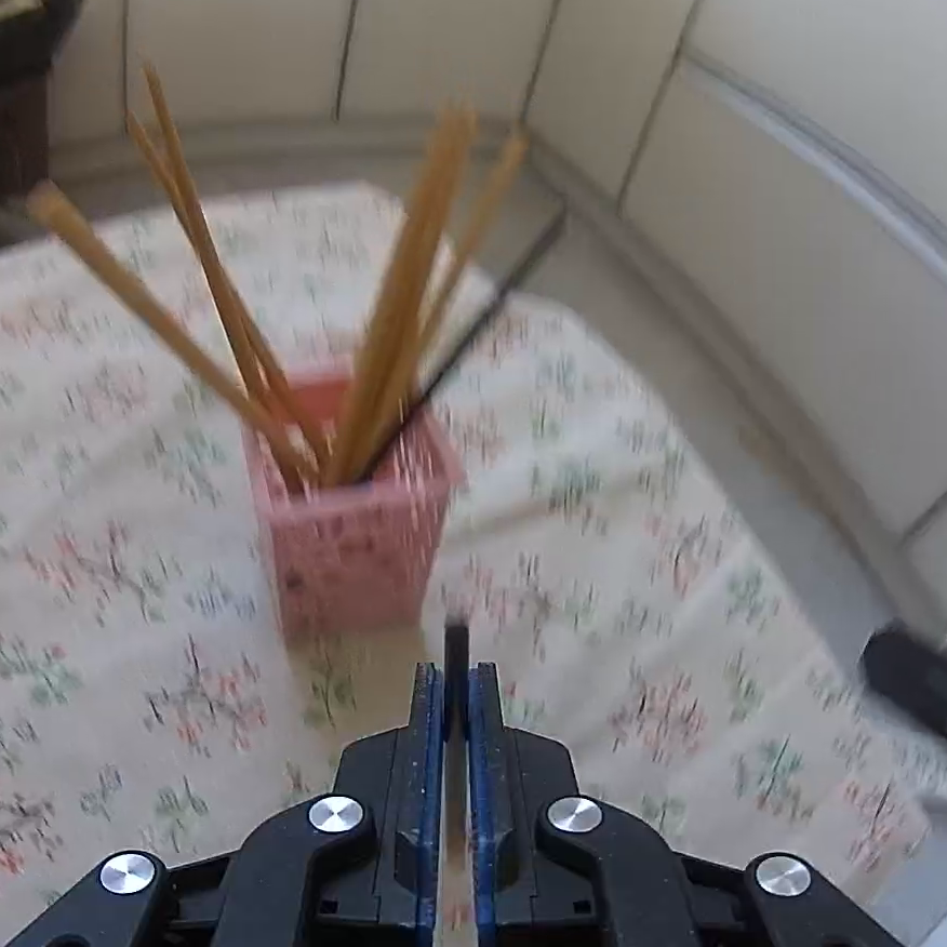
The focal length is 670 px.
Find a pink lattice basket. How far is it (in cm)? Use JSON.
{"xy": [349, 559], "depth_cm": 25.9}
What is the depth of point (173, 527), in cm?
31.9
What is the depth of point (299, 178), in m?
1.08
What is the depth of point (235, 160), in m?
1.08
